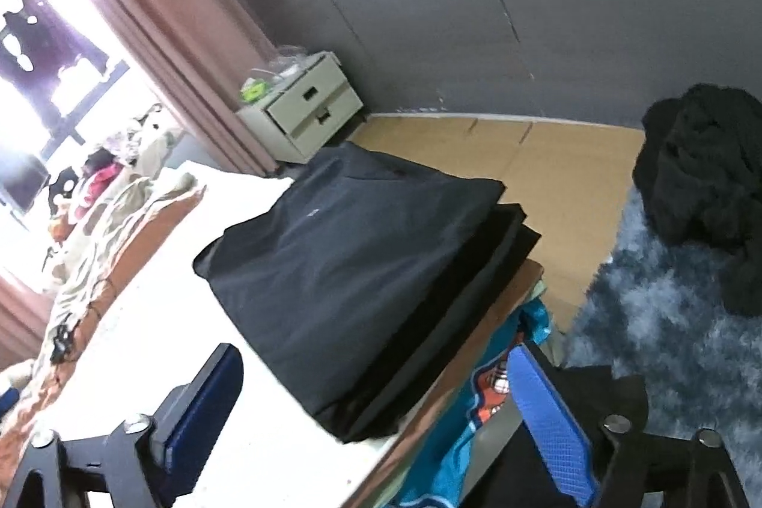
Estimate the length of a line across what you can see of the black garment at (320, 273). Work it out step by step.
Actual span: about 23.6 cm
Edges: (262, 359), (400, 158)
Apparent span = sqrt((400 - 262)^2 + (359 - 158)^2) = 244 px
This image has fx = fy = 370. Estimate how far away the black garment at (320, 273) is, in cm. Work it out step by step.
Distance = focal length * actual span / apparent span = 370 * 23.6 / 244 = 35.8 cm
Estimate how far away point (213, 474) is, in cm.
34.4
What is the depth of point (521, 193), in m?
0.950
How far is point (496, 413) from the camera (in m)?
0.412
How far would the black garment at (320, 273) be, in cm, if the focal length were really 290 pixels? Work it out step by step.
Distance = focal length * actual span / apparent span = 290 * 23.6 / 244 = 28.0 cm
